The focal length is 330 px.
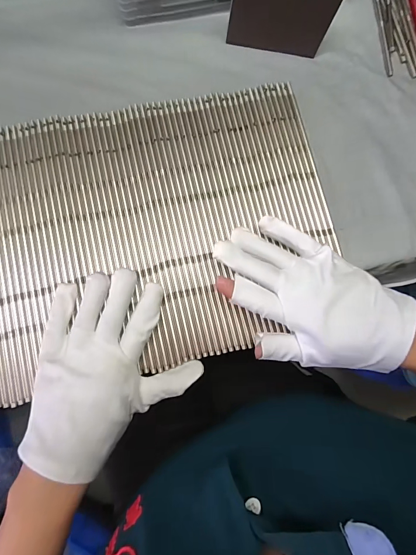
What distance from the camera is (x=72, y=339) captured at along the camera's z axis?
11.00 inches

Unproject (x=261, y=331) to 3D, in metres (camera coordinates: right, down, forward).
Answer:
(0.046, 0.046, 0.282)

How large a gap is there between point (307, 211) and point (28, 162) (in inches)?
10.93

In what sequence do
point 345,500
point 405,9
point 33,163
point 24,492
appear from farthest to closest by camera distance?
point 405,9 → point 33,163 → point 24,492 → point 345,500

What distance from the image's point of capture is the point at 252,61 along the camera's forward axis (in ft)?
1.09

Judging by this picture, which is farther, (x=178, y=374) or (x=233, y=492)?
(x=178, y=374)

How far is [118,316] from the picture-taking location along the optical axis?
11.42 inches

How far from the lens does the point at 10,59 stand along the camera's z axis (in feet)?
1.07

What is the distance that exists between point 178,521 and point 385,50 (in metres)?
0.47

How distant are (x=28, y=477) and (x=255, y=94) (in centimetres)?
39.2

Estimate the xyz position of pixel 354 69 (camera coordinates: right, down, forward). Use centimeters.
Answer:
(15.8, -22.5, 33.7)

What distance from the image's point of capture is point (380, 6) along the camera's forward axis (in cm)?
34.0

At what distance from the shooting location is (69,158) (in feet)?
1.02

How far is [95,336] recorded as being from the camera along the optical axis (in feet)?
0.92

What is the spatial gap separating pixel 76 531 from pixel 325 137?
20.68 inches

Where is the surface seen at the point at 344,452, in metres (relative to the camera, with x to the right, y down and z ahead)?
(0.089, 0.114, 0.219)

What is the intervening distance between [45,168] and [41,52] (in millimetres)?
131

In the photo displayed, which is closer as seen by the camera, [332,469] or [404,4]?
[332,469]

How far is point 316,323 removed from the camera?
262 mm

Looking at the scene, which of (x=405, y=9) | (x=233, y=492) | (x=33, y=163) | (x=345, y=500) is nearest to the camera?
(x=345, y=500)

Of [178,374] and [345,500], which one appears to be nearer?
[345,500]

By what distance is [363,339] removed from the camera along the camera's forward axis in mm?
256

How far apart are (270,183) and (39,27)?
290mm
